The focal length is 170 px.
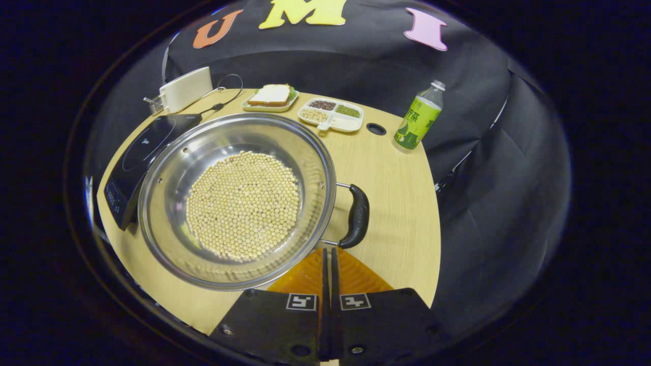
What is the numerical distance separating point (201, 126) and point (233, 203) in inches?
6.15

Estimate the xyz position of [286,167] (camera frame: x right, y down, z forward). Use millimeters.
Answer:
(-60, -33, 237)

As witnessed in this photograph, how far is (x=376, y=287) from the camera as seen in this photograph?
0.078 metres

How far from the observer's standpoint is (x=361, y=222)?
0.141 metres

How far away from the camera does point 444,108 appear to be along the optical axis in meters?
0.459

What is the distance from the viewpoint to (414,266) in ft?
0.613

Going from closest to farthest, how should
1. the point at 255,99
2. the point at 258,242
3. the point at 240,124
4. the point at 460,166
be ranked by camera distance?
1. the point at 258,242
2. the point at 240,124
3. the point at 255,99
4. the point at 460,166

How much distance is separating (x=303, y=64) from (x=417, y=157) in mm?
566

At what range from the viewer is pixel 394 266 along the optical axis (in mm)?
187

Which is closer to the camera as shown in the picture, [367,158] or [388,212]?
[388,212]

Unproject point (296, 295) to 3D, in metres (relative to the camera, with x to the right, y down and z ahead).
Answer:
(-0.015, 0.063, 0.065)

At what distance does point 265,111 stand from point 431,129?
0.642 metres

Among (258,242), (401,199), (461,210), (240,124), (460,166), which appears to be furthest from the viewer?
(460,166)

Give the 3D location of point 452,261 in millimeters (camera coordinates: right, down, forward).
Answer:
(571, 381, 503)

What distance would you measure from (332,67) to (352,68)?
77 millimetres

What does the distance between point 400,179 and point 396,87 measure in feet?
1.556

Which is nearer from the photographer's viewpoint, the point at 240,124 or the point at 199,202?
the point at 199,202

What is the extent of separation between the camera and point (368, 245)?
20.4cm

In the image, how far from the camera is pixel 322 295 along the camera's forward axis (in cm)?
7.2

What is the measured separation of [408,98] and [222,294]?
803 millimetres

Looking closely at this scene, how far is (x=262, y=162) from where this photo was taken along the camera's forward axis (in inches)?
9.41

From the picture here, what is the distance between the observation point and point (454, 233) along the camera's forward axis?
548mm

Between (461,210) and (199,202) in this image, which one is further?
(461,210)
